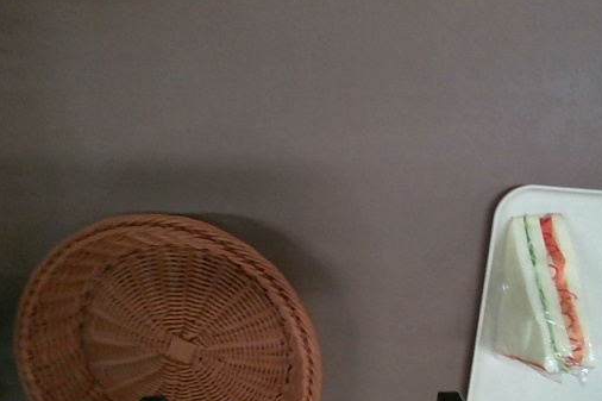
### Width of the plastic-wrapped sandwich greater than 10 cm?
No

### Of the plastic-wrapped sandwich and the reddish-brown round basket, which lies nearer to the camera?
The plastic-wrapped sandwich

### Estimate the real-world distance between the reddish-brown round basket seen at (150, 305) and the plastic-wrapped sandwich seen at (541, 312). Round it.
Roughly 37 cm

